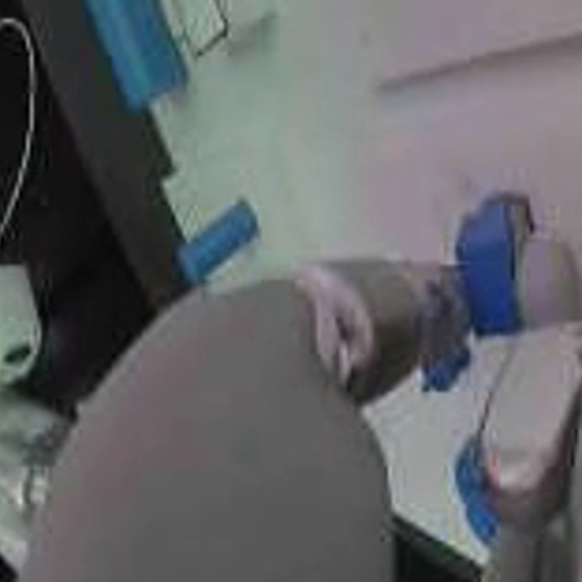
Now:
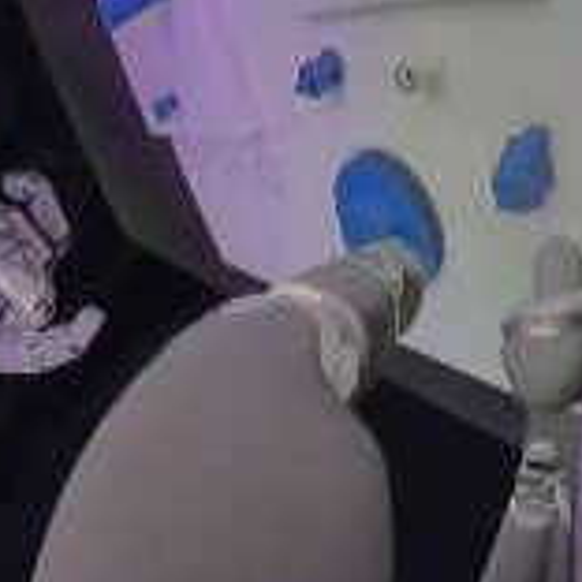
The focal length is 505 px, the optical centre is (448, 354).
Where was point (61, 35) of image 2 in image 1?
[130, 220]
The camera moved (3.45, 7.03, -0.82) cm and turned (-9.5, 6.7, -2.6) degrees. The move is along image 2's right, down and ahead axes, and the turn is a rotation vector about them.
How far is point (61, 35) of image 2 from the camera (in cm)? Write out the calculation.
Same point in image 1: (130, 220)
Lens distortion: too large to triangulate
Estimated depth ≈ 39.0 cm
